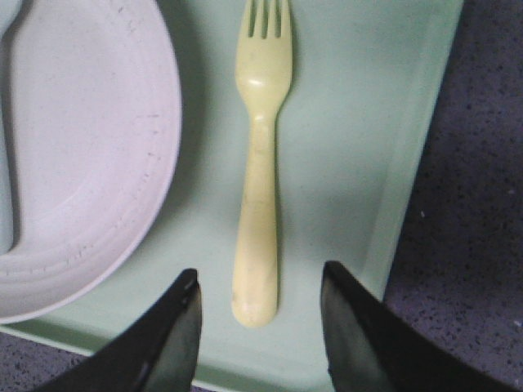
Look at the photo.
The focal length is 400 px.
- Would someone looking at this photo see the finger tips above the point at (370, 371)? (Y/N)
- Y.
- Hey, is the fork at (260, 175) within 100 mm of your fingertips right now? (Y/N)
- Y.
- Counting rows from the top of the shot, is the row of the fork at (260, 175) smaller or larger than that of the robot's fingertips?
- Smaller.
